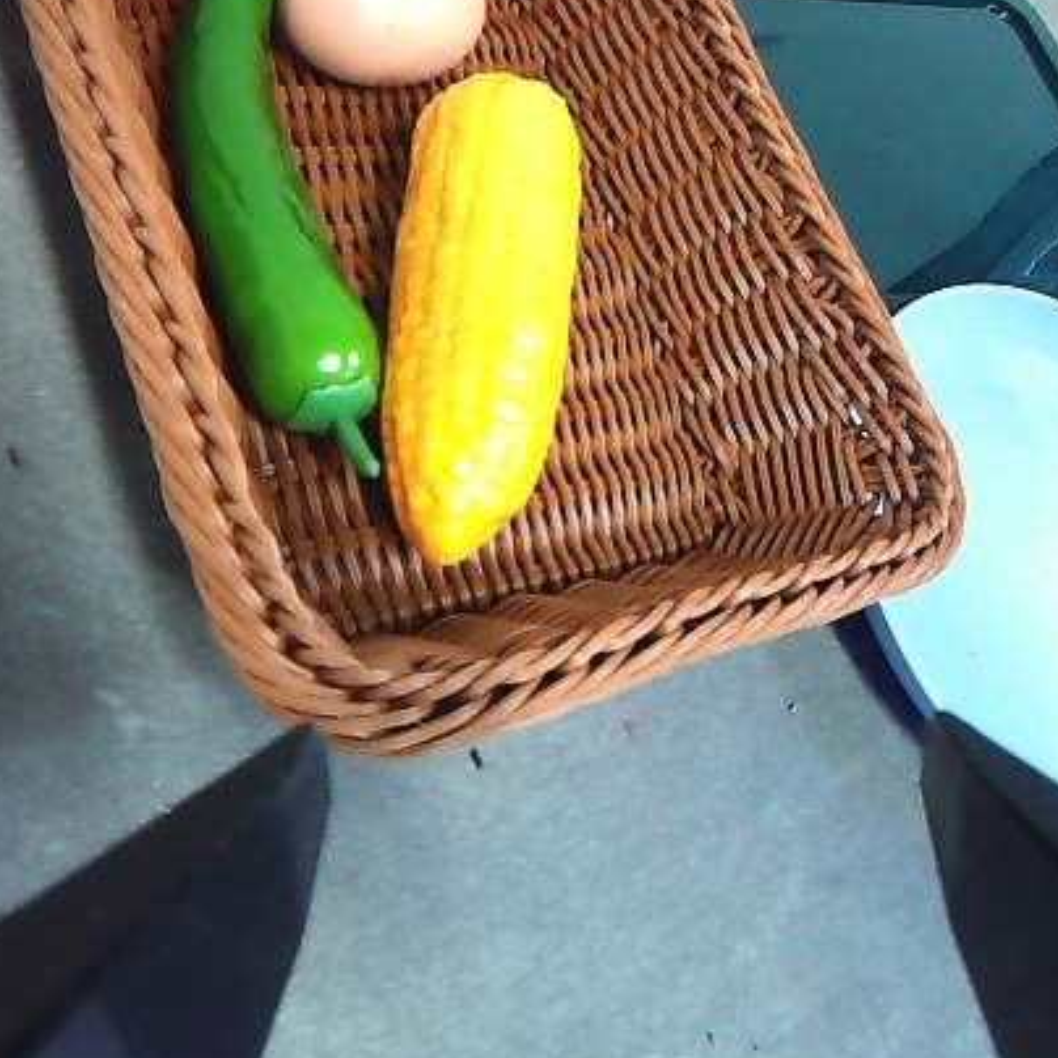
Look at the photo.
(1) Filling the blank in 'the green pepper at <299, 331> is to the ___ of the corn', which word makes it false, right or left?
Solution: right
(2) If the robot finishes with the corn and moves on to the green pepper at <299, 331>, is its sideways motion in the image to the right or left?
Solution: left
